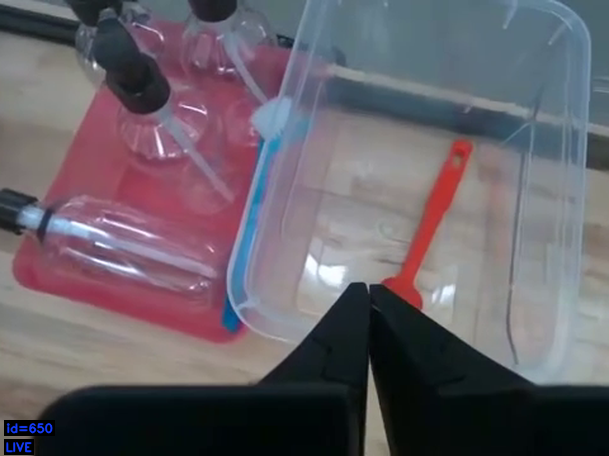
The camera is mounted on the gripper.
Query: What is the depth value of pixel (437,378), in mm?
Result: 59 mm or so.
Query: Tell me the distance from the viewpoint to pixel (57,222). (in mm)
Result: 339 mm from the camera.
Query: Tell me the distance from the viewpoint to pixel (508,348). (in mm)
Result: Roughly 357 mm from the viewpoint.
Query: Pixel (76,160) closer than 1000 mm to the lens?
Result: Yes
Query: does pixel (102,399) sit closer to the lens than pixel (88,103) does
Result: Yes
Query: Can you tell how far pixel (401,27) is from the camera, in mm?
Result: Roughly 326 mm from the viewpoint.
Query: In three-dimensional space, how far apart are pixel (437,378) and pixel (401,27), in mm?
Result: Roughly 329 mm.
